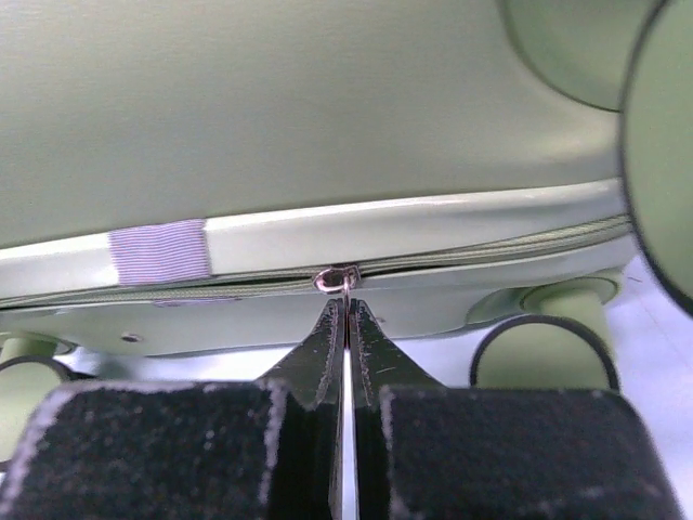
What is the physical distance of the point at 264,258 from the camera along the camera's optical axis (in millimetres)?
138

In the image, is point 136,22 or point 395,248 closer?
point 136,22

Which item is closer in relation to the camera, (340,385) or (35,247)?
(340,385)

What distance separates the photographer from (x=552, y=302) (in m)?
0.180

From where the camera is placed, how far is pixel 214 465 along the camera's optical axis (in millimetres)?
31

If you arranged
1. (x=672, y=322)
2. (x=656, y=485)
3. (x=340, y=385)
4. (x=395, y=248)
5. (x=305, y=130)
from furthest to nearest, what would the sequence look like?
1. (x=672, y=322)
2. (x=395, y=248)
3. (x=305, y=130)
4. (x=340, y=385)
5. (x=656, y=485)

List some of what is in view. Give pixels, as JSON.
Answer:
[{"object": "wheels", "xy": [541, 351]}]

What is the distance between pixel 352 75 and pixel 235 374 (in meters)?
0.193

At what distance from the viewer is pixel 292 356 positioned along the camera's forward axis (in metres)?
0.095

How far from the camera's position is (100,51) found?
95 mm

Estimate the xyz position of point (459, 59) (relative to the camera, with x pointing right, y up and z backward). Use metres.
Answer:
(0.024, 0.045, -0.094)

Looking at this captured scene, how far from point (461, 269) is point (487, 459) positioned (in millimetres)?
114

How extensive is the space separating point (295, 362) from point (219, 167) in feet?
0.195

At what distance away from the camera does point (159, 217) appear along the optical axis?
0.432 feet

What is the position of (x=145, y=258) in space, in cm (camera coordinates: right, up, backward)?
(-6.8, 0.2, -13.9)

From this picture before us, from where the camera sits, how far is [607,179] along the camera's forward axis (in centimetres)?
11.8

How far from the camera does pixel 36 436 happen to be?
33 millimetres
